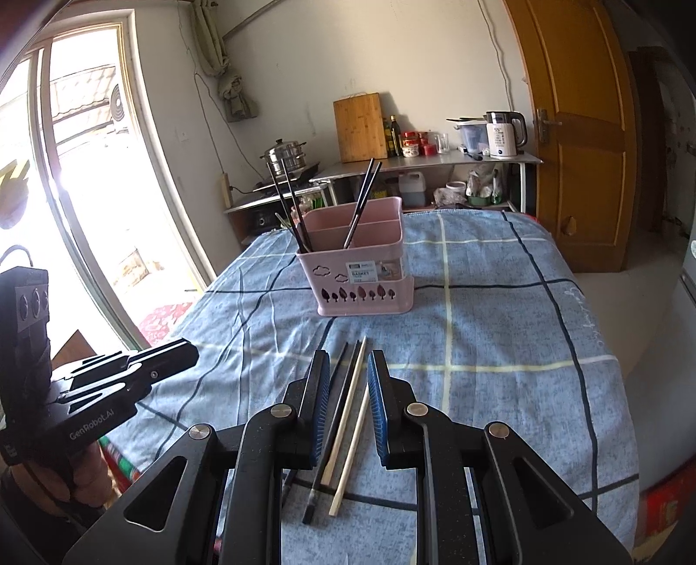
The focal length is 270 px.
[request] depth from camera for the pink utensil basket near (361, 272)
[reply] 355 mm
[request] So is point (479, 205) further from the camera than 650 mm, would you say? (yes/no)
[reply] yes
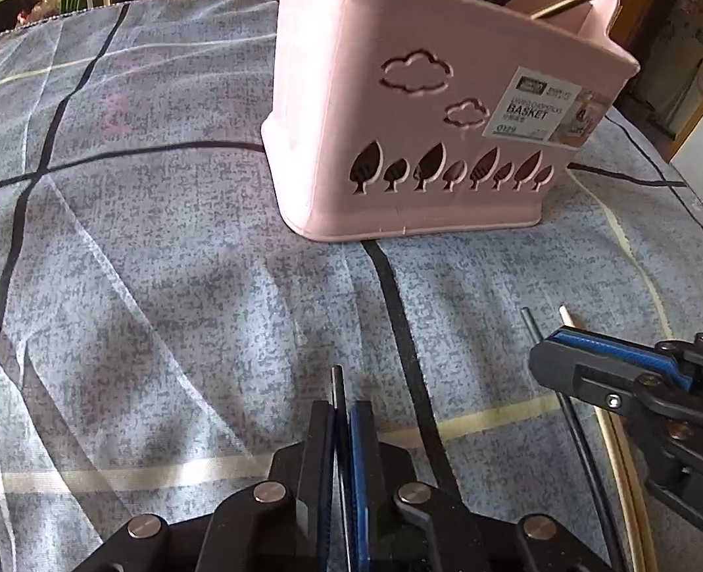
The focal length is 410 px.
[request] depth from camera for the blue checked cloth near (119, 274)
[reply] 138 mm
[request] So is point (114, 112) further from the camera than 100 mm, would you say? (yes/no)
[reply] yes
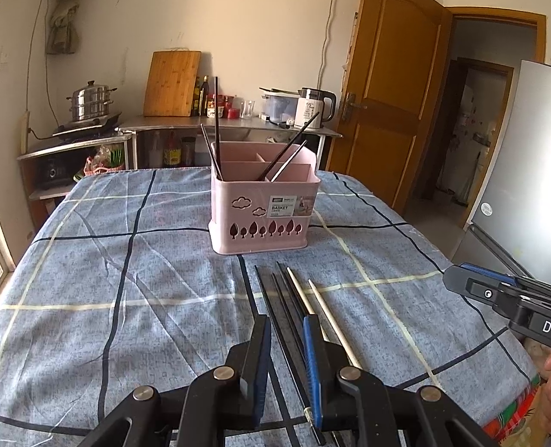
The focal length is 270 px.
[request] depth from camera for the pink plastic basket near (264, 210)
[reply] 363 mm
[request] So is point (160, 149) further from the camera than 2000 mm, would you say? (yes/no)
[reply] no
